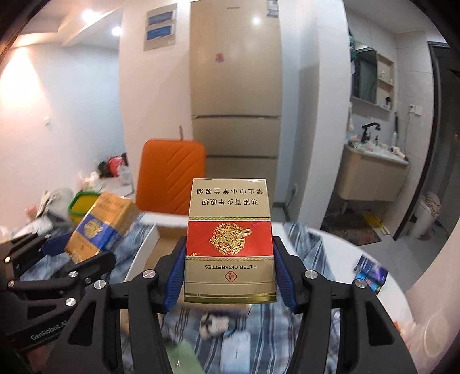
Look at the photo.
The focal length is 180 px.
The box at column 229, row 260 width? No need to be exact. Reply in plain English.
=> roughly 55 mm
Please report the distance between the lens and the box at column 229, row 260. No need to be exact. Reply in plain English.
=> Looks like 102 mm.
